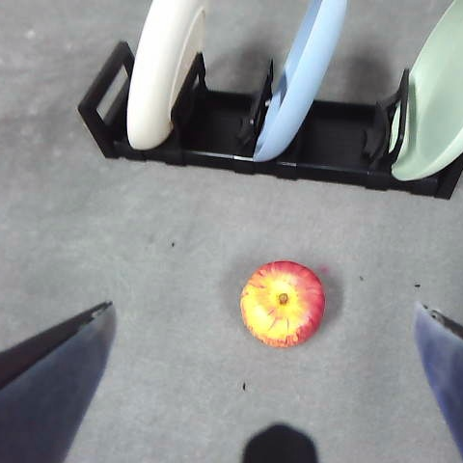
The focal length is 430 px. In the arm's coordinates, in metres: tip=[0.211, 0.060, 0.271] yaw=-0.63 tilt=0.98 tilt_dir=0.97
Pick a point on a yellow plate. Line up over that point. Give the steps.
Yellow plate: at (163, 68)
Going straight down, the gripper lands at: (285, 451)
Offset right in the image ≈ -0.104 m
Offset up in the image ≈ 0.282 m
Image right, in the arm's axes = (cos(yaw), sin(yaw)) = (cos(-0.63), sin(-0.63)) = (0.808, -0.589)
Image up, in the arm's axes = (-sin(yaw), cos(yaw)) = (0.589, 0.808)
Move = offset right × image right + offset up × image up = -0.104 × (0.808, -0.589) + 0.282 × (0.589, 0.808) = (0.082, 0.289) m
Goal = tip + move = (0.211, 0.060) + (0.082, 0.289) = (0.293, 0.349) m
Length of the move = √(0.082² + 0.289²) = 0.300 m
Lined up before the move (within 0.02 m)? 0.300 ≥ 0.02, so no
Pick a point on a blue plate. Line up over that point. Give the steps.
Blue plate: at (301, 78)
Going straight down, the gripper lands at: (285, 451)
Offset right in the image ≈ 0.017 m
Offset up in the image ≈ 0.246 m
Image right, in the arm's axes = (cos(yaw), sin(yaw)) = (cos(-0.63), sin(-0.63)) = (0.808, -0.589)
Image up, in the arm's axes = (-sin(yaw), cos(yaw)) = (0.589, 0.808)
Move = offset right × image right + offset up × image up = 0.017 × (0.808, -0.589) + 0.246 × (0.589, 0.808) = (0.159, 0.189) m
Goal = tip + move = (0.211, 0.060) + (0.159, 0.189) = (0.370, 0.249) m
Length of the move = √(0.159² + 0.189²) = 0.247 m
Lined up before the move (within 0.02 m)? 0.247 ≥ 0.02, so no
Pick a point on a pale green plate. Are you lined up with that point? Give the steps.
Pale green plate: at (460, 81)
Going straight down, the gripper lands at: (285, 451)
Offset right in the image ≈ 0.175 m
Offset up in the image ≈ 0.310 m
Image right, in the arm's axes = (cos(yaw), sin(yaw)) = (cos(-0.63), sin(-0.63)) = (0.808, -0.589)
Image up, in the arm's axes = (-sin(yaw), cos(yaw)) = (0.589, 0.808)
Move = offset right × image right + offset up × image up = 0.175 × (0.808, -0.589) + 0.310 × (0.589, 0.808) = (0.324, 0.147) m
Goal = tip + move = (0.211, 0.060) + (0.324, 0.147) = (0.535, 0.207) m
Length of the move = √(0.324² + 0.147²) = 0.356 m
Lined up (within 0.02 m)? 0.356 ≥ 0.02, so no
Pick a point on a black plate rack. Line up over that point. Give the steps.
Black plate rack: at (287, 171)
Going straight down, the gripper lands at: (285, 451)
Offset right in the image ≈ 0.005 m
Offset up in the image ≈ 0.277 m
Image right, in the arm's axes = (cos(yaw), sin(yaw)) = (cos(-0.63), sin(-0.63)) = (0.808, -0.589)
Image up, in the arm's axes = (-sin(yaw), cos(yaw)) = (0.589, 0.808)
Move = offset right × image right + offset up × image up = 0.005 × (0.808, -0.589) + 0.277 × (0.589, 0.808) = (0.167, 0.221) m
Goal = tip + move = (0.211, 0.060) + (0.167, 0.221) = (0.378, 0.281) m
Length of the move = √(0.167² + 0.221²) = 0.277 m
Lined up before the move (within 0.02 m)? 0.277 ≥ 0.02, so no
